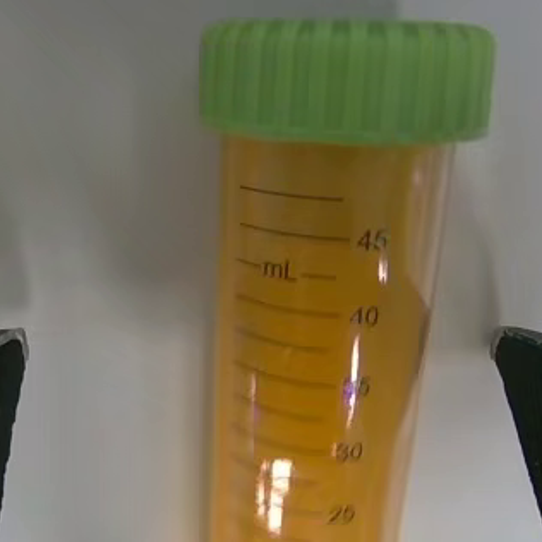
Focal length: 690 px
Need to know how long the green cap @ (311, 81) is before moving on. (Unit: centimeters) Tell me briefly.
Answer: I'd say 3.5 cm.
